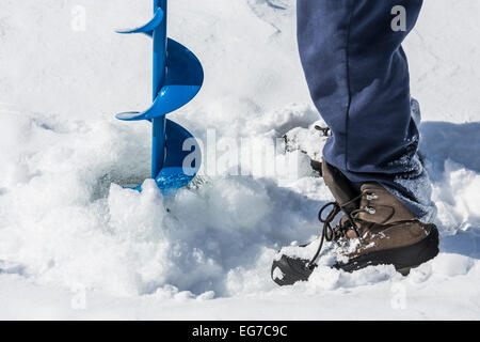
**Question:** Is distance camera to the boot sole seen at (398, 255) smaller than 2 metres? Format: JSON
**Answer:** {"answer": true}

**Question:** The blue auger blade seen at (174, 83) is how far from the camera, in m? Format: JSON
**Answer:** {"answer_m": 1.56}

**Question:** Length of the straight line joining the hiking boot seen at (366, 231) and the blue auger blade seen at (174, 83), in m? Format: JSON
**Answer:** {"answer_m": 0.47}

